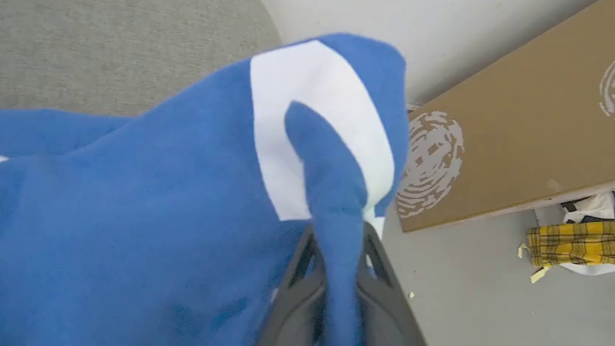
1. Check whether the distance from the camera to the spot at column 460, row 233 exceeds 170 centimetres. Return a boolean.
false
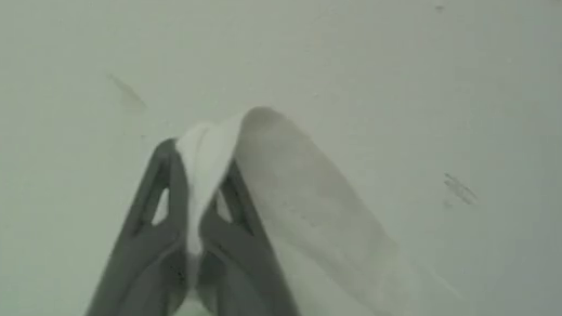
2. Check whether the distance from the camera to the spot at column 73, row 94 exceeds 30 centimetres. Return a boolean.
false
